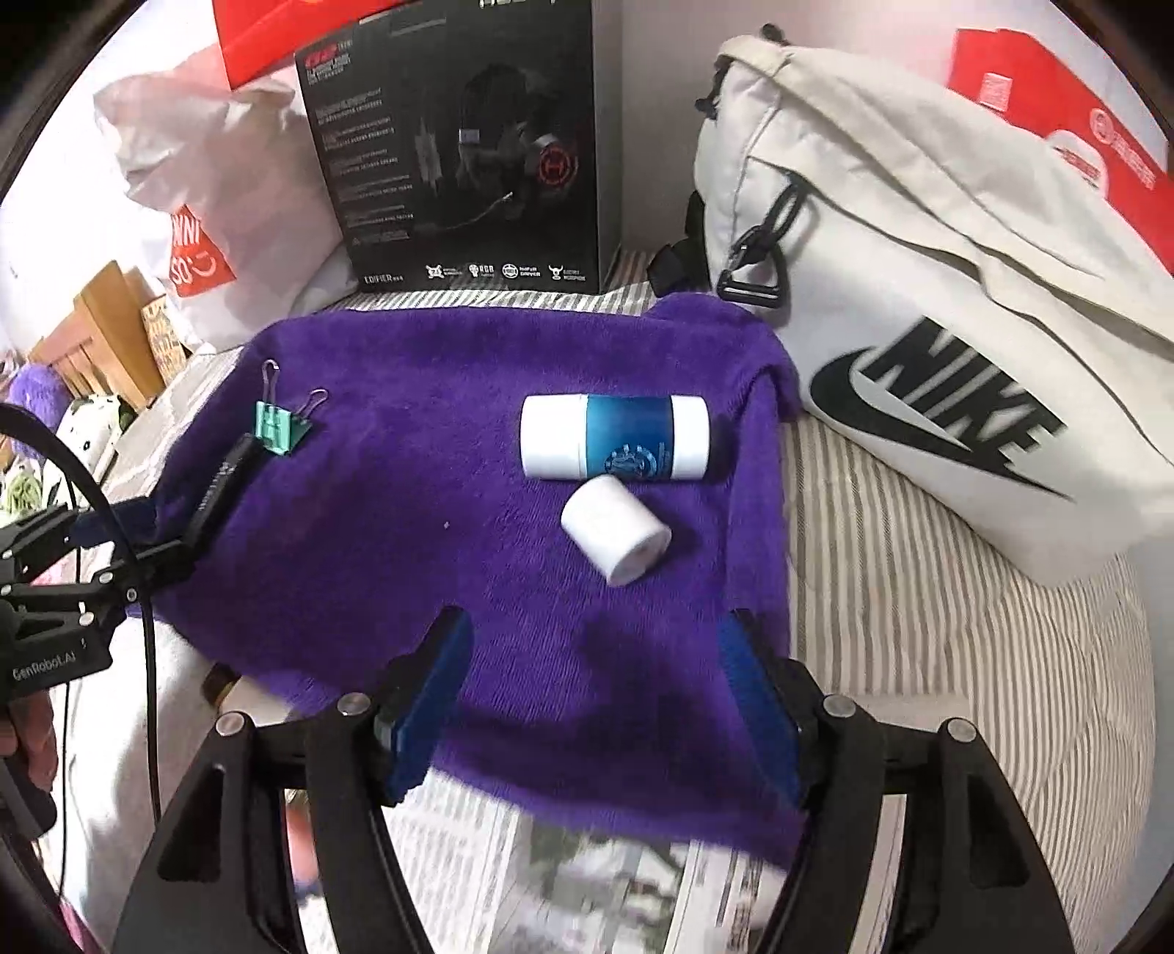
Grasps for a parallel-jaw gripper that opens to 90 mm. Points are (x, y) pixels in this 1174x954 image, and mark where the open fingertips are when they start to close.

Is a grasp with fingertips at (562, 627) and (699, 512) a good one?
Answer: Yes

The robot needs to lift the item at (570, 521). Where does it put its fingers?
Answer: [[561, 578], [658, 511]]

